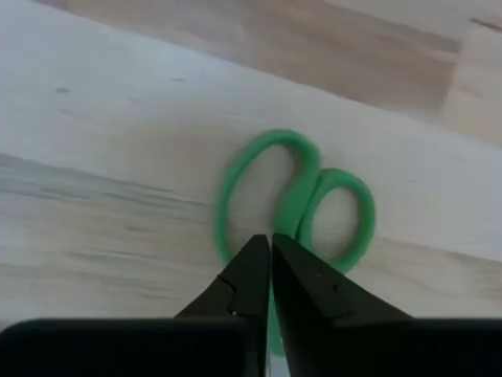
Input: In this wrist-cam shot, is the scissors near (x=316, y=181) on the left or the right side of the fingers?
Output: right
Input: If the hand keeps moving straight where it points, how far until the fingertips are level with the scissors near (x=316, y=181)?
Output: 0.5 in
